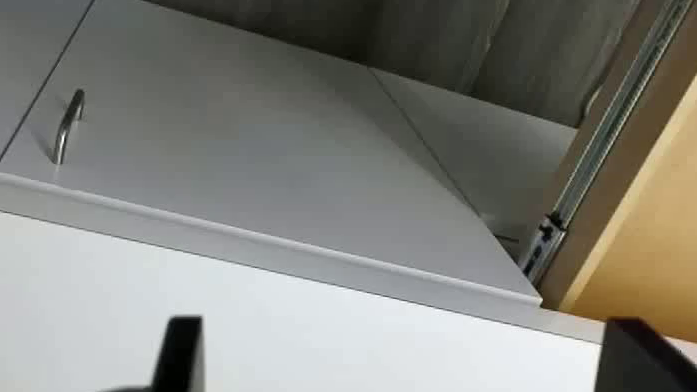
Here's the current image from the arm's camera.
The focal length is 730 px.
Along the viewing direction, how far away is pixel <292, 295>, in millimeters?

Depth: 515 millimeters.

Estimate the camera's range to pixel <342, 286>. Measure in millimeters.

Somewhere near 521 millimeters.

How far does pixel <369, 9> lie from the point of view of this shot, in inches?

About 55 inches.

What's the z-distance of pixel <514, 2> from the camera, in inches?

I'd estimate 57 inches.

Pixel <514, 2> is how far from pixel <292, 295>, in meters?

Approximately 1.09 meters.

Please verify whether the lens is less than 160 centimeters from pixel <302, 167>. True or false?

true

